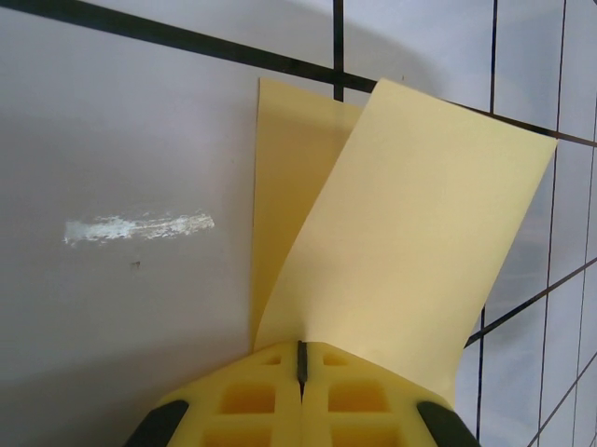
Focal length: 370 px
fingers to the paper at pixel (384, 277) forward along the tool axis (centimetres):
2.3
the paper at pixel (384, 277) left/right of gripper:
right
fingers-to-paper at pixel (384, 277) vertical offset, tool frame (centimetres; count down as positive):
-1.0
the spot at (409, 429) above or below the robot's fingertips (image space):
below
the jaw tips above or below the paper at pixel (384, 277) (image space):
below
